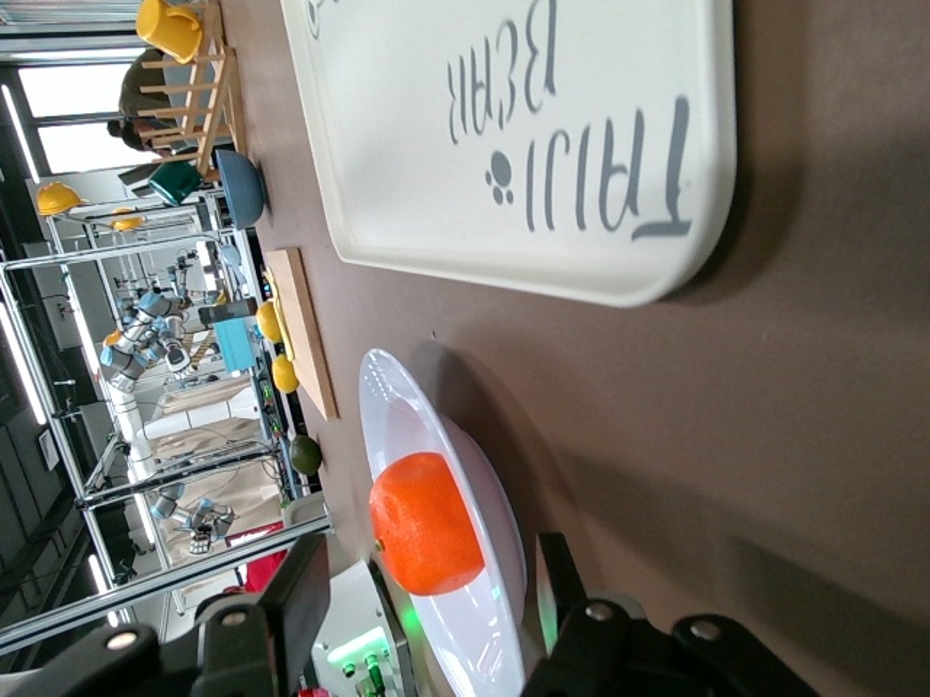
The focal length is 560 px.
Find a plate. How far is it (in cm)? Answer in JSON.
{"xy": [470, 623], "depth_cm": 33.6}
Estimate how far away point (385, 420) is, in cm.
36.4
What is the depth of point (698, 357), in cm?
14.2
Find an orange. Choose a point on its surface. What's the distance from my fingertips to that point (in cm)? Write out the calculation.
Where the fingertips would meet: pixel (431, 555), depth ≈ 16.4 cm
Orange: pixel (425, 533), depth ≈ 27.0 cm
Ahead = object depth - fingertip depth = 27.0 - 16.4 = 10.6 cm
Right of the fingertips ≈ -1.0 cm
Down from the fingertips ≈ 2.8 cm
Total distance = √(ahead² + right² + down²) = √(10.6² + (-1.0)² + 2.8²) = 11.0 cm
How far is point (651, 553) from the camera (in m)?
0.181
